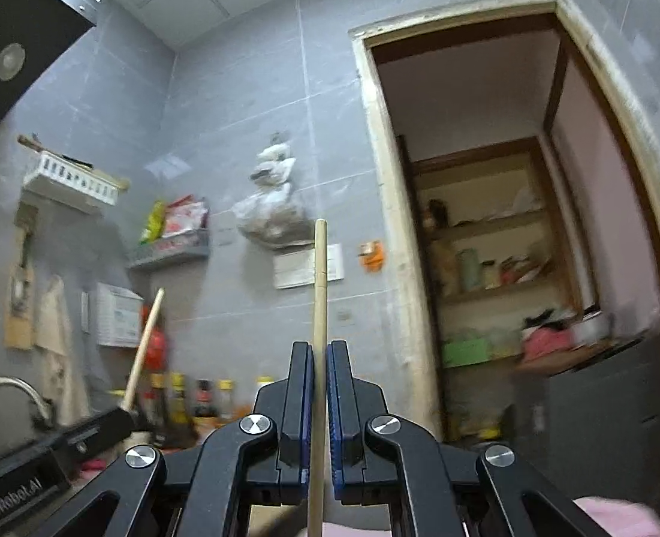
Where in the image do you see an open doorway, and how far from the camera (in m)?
(497, 276), 1.970 m

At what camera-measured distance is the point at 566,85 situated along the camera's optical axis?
1.296 metres

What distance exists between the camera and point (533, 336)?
1650mm

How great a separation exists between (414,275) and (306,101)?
0.598 metres

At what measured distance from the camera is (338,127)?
95.5 centimetres

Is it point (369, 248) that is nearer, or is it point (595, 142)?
point (369, 248)

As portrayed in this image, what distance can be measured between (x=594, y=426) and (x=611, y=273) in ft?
2.685

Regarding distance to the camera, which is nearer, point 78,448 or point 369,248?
point 78,448

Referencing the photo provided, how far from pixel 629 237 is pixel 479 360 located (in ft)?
3.255

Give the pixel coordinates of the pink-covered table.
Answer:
(635, 534)

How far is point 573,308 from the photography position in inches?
66.22

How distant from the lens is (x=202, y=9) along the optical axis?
1.147 meters

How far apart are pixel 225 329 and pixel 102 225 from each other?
0.476m

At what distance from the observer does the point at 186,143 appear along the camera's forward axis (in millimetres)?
1159

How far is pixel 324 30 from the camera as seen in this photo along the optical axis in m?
1.051

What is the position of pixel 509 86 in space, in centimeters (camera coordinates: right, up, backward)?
(104.7, 103.2, -175.0)

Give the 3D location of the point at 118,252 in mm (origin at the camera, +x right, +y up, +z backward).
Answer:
(-628, 44, -972)

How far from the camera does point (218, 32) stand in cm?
125.0

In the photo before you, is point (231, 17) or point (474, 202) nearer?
point (231, 17)
